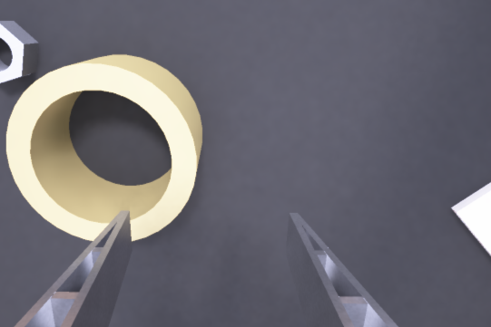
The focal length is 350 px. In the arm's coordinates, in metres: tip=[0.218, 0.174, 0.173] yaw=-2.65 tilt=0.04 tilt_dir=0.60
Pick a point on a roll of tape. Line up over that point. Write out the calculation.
Roll of tape: at (66, 175)
Where the gripper would land: (216, 140)
Error right in the picture ≈ -0.092 m
Error up in the picture ≈ -0.018 m
Picture right, in the arm's axes = (cos(yaw), sin(yaw)) = (cos(-2.65), sin(-2.65)) = (-0.882, -0.472)
Picture up, in the arm's axes = (-sin(yaw), cos(yaw)) = (0.472, -0.882)
Move = error right × picture right + error up × picture up = -0.092 × (-0.882, -0.472) + (-0.018) × (0.472, -0.882) = (0.073, 0.059) m
Goal = tip + move = (0.218, 0.174) + (0.073, 0.059) = (0.291, 0.233) m
Length of the move = √(0.073² + 0.059²) = 0.094 m
Lined up to begin with (within 0.02 m)? 0.094 ≥ 0.02, so no
